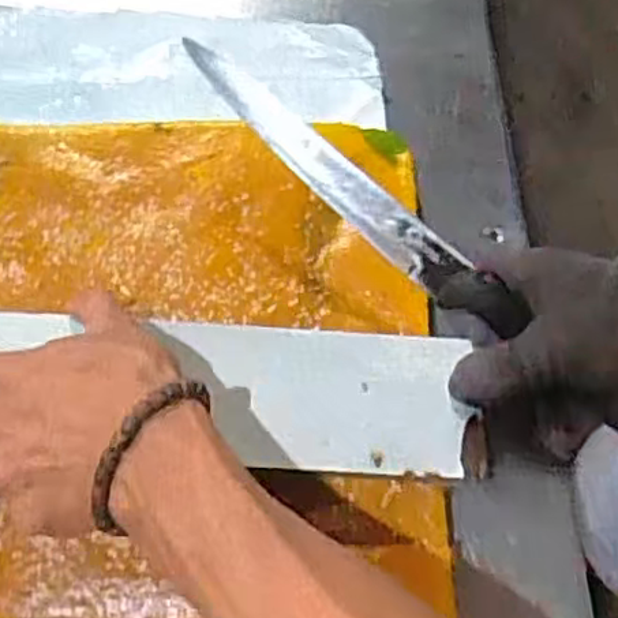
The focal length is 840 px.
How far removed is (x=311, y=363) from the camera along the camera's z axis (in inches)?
17.77

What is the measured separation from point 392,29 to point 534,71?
1273 mm

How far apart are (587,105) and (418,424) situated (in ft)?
5.12

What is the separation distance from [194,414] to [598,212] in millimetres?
1651

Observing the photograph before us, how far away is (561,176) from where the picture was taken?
1839 millimetres

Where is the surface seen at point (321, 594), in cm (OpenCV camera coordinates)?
(0.3, 9.4, 30.8)

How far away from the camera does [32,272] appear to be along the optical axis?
0.49 metres

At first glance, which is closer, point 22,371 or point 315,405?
point 22,371

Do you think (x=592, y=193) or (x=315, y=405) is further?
(x=592, y=193)

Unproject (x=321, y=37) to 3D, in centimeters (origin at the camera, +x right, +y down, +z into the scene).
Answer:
(0.9, -19.4, 57.9)

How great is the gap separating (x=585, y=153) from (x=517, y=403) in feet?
5.01

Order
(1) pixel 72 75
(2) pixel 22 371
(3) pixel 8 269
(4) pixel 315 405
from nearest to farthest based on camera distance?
(2) pixel 22 371 → (4) pixel 315 405 → (3) pixel 8 269 → (1) pixel 72 75

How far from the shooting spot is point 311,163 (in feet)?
1.51

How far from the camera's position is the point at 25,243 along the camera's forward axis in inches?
19.55

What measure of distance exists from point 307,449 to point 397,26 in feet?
1.13

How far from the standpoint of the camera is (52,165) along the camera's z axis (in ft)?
1.68

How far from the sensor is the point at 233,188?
511 millimetres

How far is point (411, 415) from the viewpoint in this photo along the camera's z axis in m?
0.45

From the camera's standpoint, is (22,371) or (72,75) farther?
(72,75)

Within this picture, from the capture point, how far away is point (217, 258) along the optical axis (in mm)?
496

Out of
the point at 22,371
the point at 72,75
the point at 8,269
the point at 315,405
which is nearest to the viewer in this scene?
the point at 22,371

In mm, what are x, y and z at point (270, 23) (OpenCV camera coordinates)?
(-27, -208, 585)

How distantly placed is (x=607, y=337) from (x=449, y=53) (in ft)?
0.89
